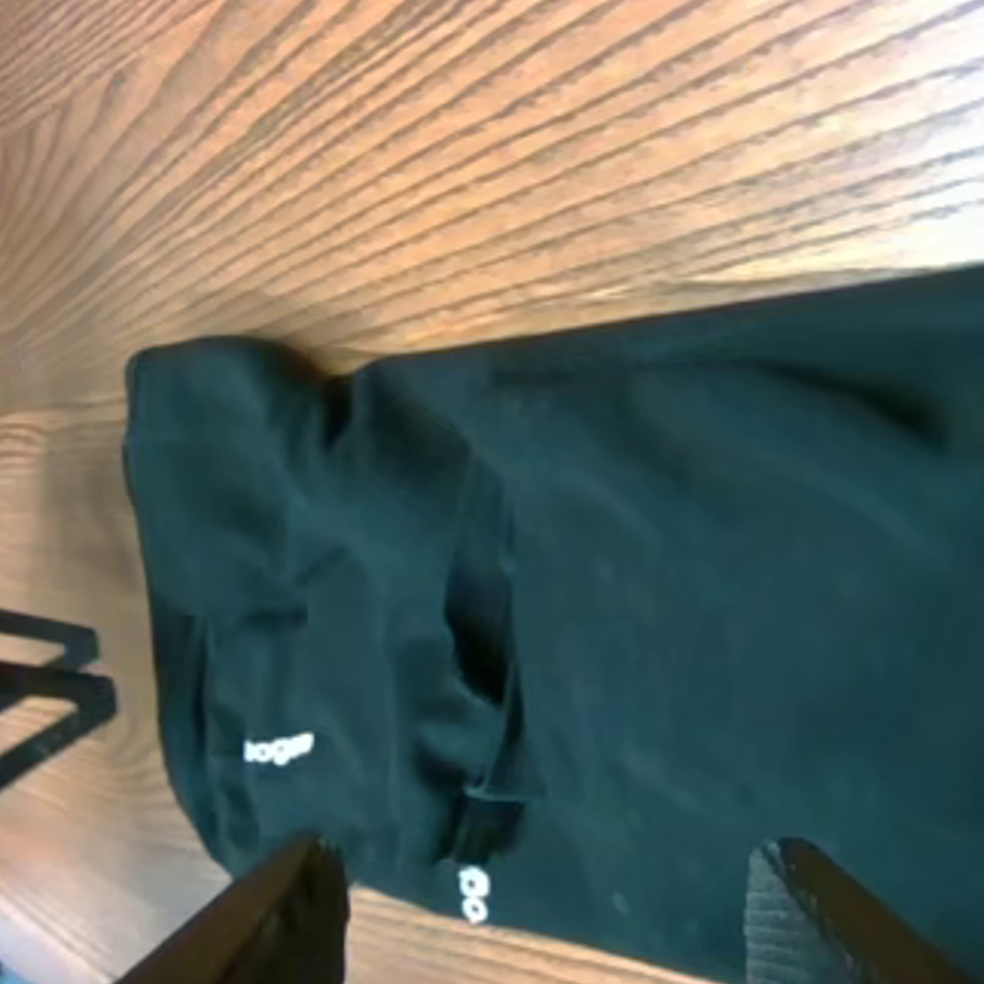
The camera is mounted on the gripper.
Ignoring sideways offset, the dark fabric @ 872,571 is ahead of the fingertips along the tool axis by 119 mm.
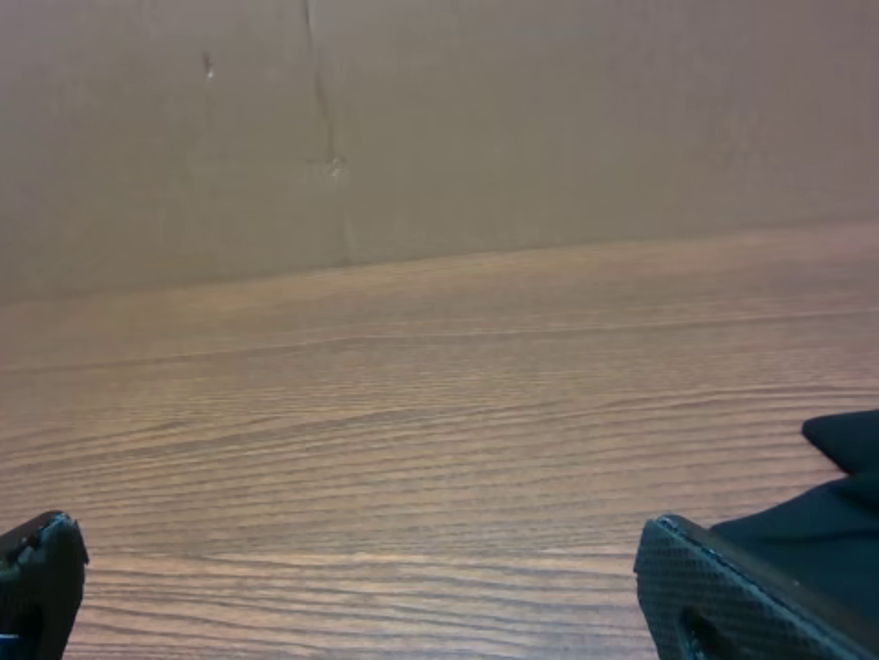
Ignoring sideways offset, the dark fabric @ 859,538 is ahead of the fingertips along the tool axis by 139 mm.
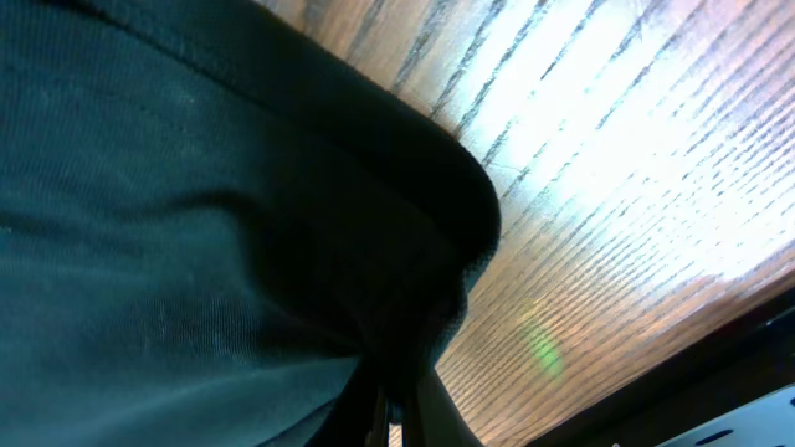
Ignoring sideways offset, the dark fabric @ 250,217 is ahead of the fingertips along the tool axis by 30 mm.
